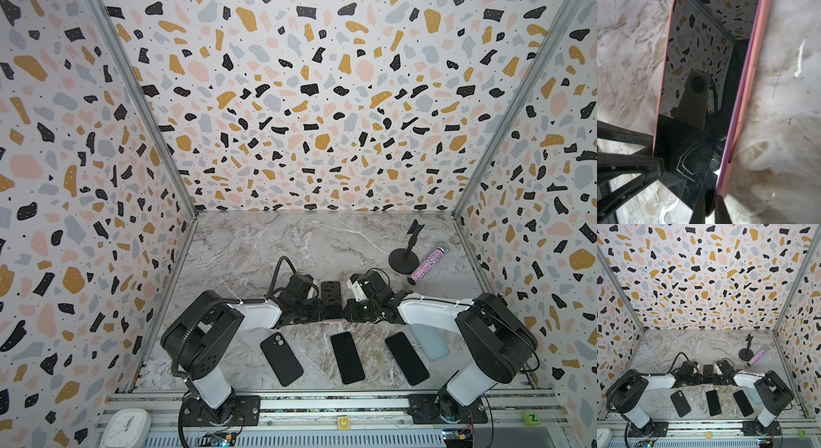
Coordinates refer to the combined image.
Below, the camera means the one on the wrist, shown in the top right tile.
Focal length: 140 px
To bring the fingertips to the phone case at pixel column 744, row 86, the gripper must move 2.1 centimetres to the right, 6.9 centimetres up and 2.1 centimetres forward.
